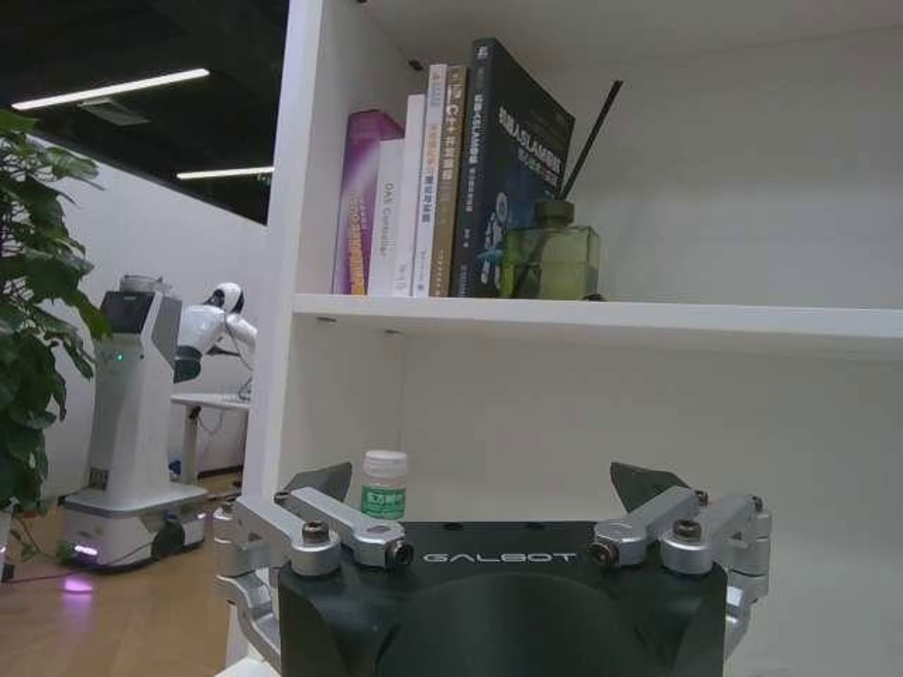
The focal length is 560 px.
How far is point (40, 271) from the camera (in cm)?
187.6
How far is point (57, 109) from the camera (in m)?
6.123
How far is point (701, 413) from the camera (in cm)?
59.7
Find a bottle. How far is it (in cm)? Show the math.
Position in the image: (384, 487)
Endpoints: (363, 483), (405, 486)
Size in pixels = √((405 − 363)² + (486 − 483)²) = 42 px
True size ≈ 3.8 cm
Distance = focal length × true size / size in pixels = 560 × 3.8 / 42 = 50.7 cm
